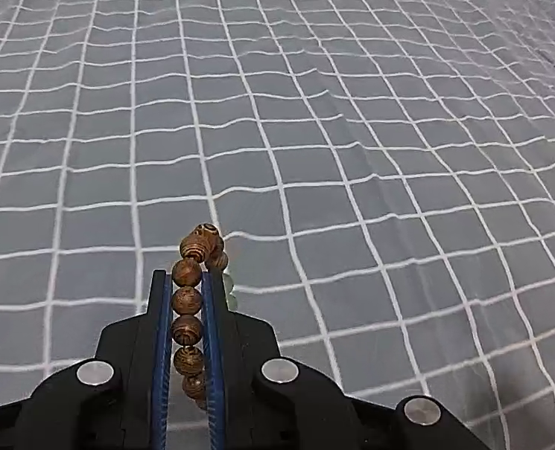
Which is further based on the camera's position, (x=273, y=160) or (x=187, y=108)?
(x=187, y=108)

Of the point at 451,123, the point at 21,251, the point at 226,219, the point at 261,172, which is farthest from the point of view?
the point at 451,123

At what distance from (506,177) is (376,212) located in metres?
0.142

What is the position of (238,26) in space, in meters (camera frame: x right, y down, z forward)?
(-0.038, -0.216, 0.467)

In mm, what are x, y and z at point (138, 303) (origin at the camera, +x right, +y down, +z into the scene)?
(-74, 44, 240)

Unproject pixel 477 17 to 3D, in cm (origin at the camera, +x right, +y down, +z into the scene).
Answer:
(31.2, -29.1, 58.6)

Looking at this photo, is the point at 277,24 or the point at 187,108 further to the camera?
the point at 277,24

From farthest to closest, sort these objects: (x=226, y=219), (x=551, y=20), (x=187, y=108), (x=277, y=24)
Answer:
(x=551, y=20) → (x=277, y=24) → (x=187, y=108) → (x=226, y=219)

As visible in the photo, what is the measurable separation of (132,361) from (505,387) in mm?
246

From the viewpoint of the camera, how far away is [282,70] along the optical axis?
0.418m

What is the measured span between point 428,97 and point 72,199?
13.39 inches

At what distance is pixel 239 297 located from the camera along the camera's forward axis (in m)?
0.257

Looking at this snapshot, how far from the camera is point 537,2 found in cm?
69.0

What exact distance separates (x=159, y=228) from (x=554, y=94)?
49.0cm

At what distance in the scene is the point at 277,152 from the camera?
33.5 cm

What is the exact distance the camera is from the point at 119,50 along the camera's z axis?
40.6 cm

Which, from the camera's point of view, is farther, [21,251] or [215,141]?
[215,141]

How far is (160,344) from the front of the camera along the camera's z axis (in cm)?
8.4

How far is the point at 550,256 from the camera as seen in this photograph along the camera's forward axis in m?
0.308

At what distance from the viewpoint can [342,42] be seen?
476mm

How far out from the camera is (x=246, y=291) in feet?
0.852

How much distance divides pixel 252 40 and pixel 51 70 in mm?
208
